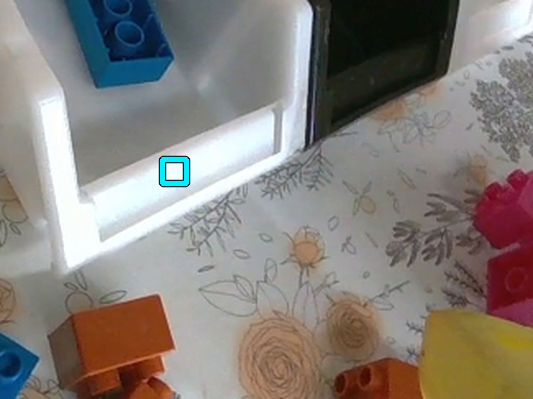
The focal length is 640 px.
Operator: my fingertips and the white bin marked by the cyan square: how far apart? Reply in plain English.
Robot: Distance is 138 millimeters.
